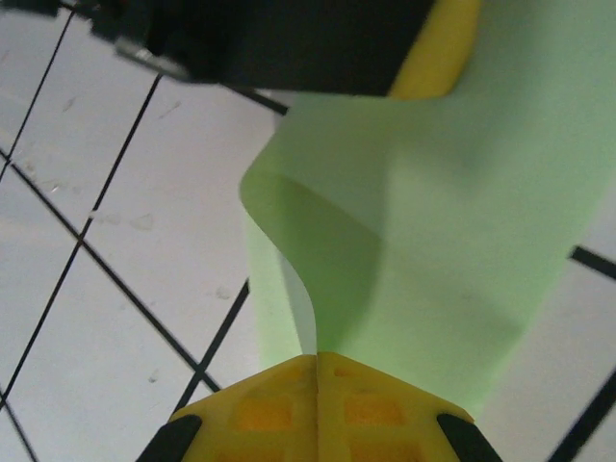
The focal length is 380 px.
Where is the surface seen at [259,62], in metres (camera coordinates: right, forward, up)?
(-0.009, 0.073, 0.033)

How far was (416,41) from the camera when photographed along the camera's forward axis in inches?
3.19

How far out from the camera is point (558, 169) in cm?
9.7

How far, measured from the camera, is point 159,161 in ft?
0.557

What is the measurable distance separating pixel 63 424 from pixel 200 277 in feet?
0.351

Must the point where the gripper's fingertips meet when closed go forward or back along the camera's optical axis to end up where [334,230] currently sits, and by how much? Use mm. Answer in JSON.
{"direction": "forward", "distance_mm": 32}

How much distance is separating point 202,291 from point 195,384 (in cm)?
3.5

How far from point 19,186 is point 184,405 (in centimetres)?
17.7

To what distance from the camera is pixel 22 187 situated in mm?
224

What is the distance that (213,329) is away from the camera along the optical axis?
14.3 cm

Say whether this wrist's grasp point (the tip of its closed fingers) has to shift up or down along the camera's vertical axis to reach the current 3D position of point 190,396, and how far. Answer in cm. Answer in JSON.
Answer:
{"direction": "down", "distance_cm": 2.7}

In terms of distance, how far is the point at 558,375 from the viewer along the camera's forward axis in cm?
9.2

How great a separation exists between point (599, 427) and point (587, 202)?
53 mm

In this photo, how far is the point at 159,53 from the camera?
73mm

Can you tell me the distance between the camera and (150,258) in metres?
0.164

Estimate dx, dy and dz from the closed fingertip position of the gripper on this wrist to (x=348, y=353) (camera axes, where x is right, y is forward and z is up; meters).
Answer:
(0.011, 0.025, -0.003)

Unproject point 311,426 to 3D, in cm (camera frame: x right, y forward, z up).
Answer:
(0.1, 6.0, -3.1)

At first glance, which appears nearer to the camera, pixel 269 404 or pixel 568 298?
pixel 269 404

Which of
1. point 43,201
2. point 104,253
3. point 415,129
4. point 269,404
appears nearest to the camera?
point 269,404

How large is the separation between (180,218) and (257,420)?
0.106m

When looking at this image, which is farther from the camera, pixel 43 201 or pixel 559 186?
pixel 43 201

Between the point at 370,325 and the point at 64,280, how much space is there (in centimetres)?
16.3

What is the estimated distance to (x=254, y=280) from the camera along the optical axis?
13.7 cm

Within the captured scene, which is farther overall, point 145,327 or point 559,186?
point 145,327

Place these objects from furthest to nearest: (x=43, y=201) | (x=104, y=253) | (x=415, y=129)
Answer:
(x=43, y=201) → (x=104, y=253) → (x=415, y=129)

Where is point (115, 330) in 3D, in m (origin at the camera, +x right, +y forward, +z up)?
(-0.086, 0.169, -0.043)

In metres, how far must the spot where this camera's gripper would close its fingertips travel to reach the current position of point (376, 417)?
0.024
